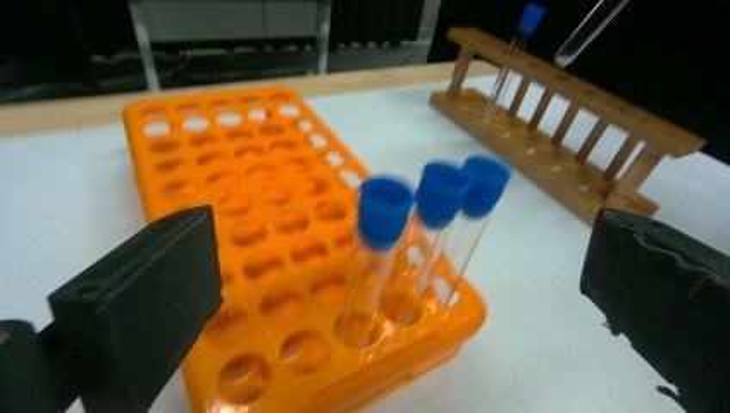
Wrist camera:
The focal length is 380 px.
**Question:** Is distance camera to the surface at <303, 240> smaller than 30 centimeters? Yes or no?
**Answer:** yes

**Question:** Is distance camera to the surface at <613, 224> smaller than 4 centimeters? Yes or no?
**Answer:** no

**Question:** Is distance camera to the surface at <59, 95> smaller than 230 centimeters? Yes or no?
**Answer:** yes

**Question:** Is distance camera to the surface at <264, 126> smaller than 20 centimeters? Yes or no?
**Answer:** no

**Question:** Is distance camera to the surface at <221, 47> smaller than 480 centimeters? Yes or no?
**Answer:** yes

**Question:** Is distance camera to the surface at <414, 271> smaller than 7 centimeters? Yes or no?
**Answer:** no

